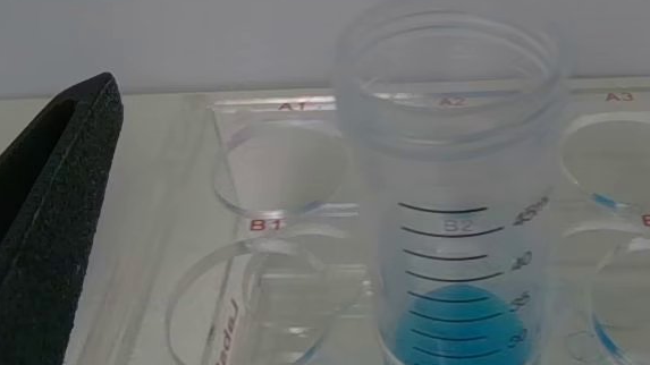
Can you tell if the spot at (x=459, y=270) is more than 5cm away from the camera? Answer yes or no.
Yes.
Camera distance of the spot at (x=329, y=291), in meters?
0.228m.
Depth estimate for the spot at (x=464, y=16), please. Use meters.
0.266m.
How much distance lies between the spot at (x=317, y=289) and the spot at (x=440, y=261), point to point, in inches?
5.1in.
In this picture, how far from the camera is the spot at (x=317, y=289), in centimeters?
23.0cm.
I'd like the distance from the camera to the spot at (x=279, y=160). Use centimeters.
27.0cm.
